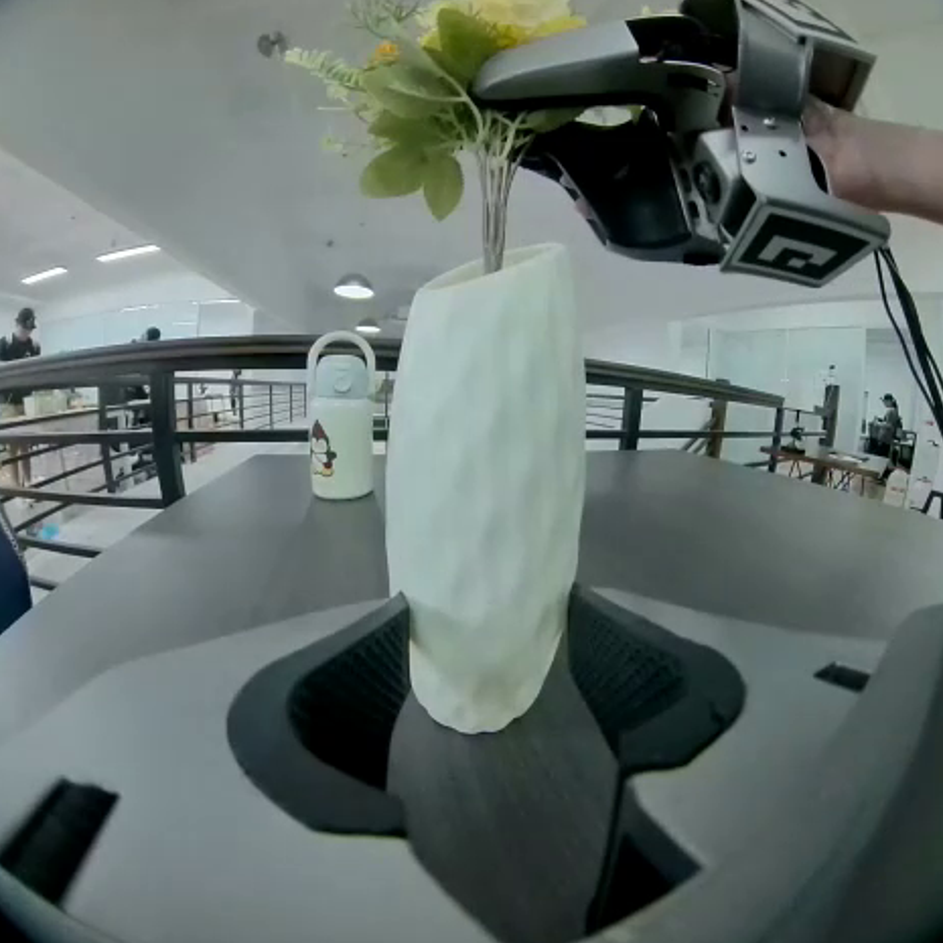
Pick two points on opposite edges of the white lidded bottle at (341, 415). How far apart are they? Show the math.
Real size ~ 7.9 cm
Endpoints: (309, 415), (372, 415)
Apparent size = 372 - 309 = 63 px
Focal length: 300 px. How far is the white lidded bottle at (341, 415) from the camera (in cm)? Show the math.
Depth = focal length * real size / apparent size = 300 * 7.9 / 63 = 37.6 cm
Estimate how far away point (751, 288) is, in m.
2.609
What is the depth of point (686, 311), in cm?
344.7
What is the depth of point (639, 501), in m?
0.426
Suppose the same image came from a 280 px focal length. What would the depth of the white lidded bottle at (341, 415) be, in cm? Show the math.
Depth = focal length * real size / apparent size = 280 * 7.9 / 63 = 35.1 cm
